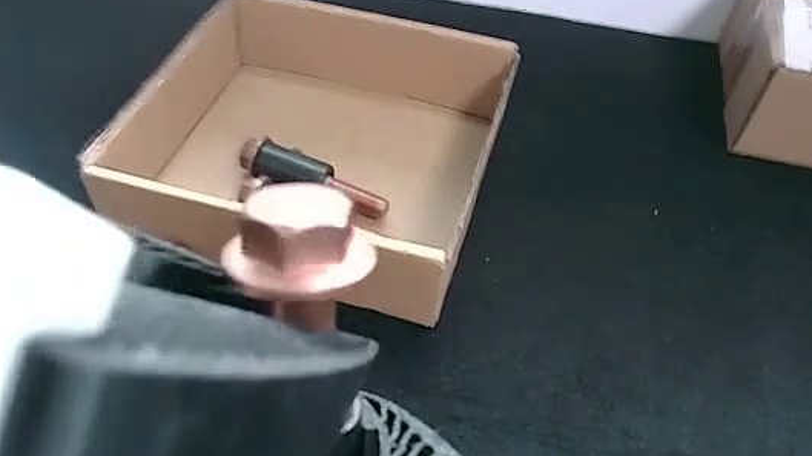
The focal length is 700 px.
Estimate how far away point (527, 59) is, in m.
0.423
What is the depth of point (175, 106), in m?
0.347
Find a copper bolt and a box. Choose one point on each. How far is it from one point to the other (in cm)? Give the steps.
Copper bolt: pixel (297, 251), depth ≈ 8.4 cm
Box: pixel (771, 33), depth ≈ 34.3 cm
Offset across the image ≈ 25.5 cm
Depth offset = 34.3 - 8.4 = 25.9 cm
Total distance = √(offset across the image² + depth offset²) = √(25.5² + 25.9²) = 36.3 cm
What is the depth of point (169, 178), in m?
0.342
